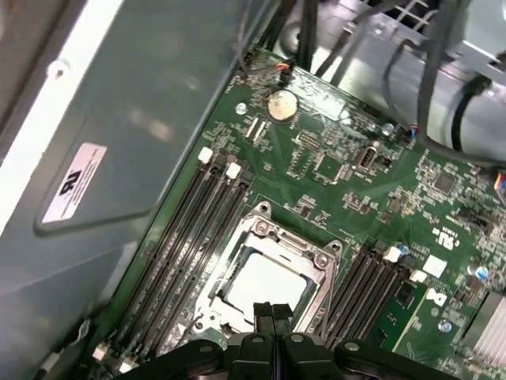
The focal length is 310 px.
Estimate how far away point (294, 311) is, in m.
0.213
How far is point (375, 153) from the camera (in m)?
0.203
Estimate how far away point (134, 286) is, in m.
0.218
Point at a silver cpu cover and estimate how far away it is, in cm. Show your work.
Position in the image: (267, 264)
Endpoints: (220, 259), (318, 311)
Size in pixels = √((318 - 220)² + (311 - 259)²) = 111 px
True size ≈ 7.6 cm
Distance = focal length · true size / size in pixels = 310 · 7.6 / 111 = 21.2 cm
